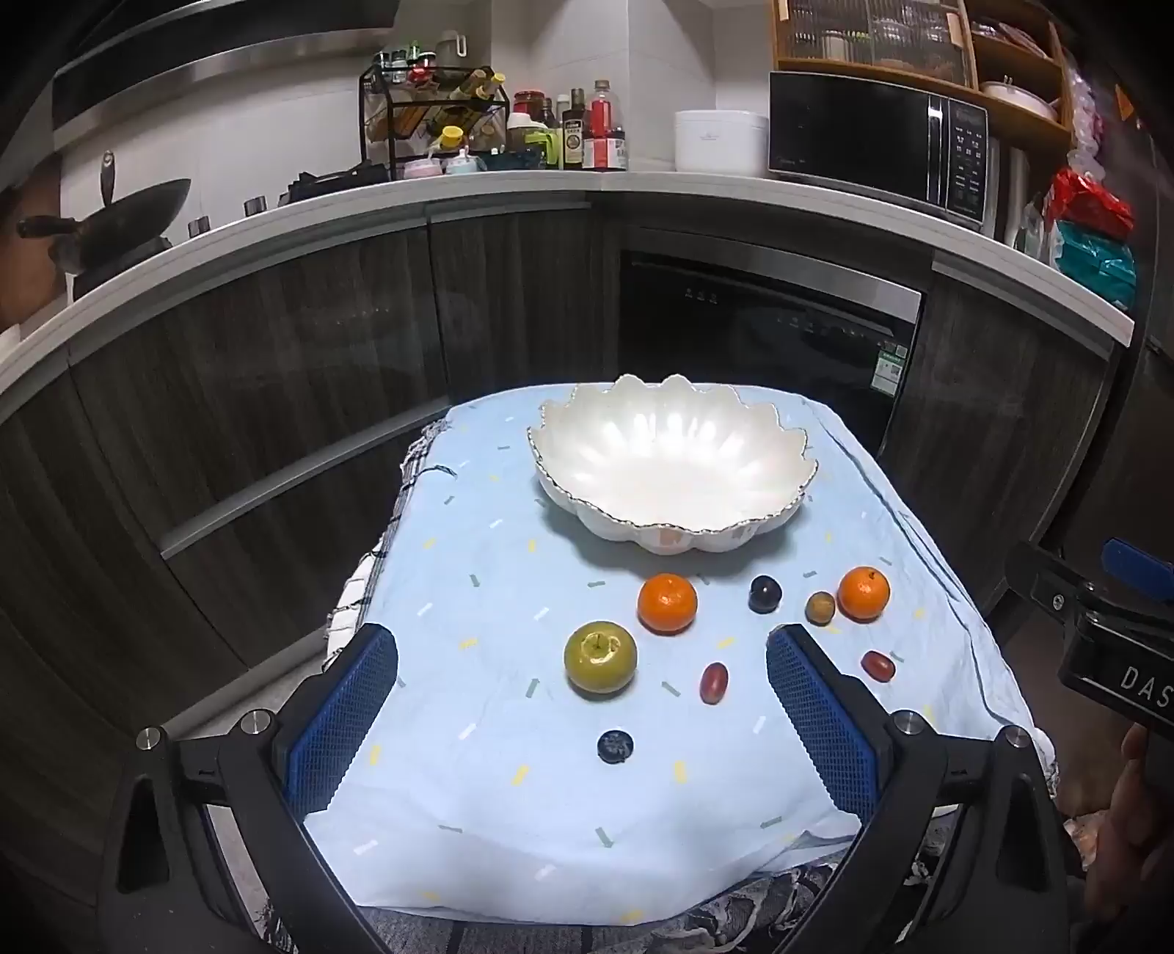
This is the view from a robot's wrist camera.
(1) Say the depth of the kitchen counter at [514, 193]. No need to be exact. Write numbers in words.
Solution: sixty-three centimetres
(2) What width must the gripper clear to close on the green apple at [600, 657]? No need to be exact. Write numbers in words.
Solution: five centimetres
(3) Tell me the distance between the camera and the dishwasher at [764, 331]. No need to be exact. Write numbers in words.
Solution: sixty-eight centimetres
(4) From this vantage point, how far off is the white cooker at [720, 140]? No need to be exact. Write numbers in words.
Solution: seventy centimetres
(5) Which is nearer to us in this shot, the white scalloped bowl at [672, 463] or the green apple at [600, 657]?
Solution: the green apple
